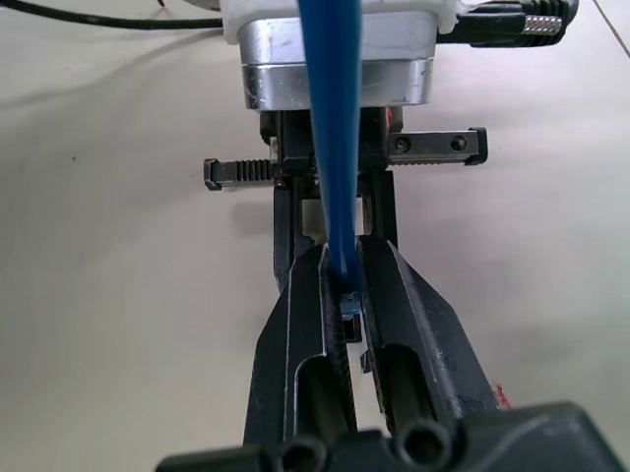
Need to know if the spot at x=259, y=34 is further from the camera than the spot at x=575, y=134.
no
closer one? the spot at x=312, y=334 / the spot at x=469, y=263
spot at x=312, y=334
Of the two, the spot at x=324, y=309 and the spot at x=545, y=329, which one is farther back?
spot at x=545, y=329
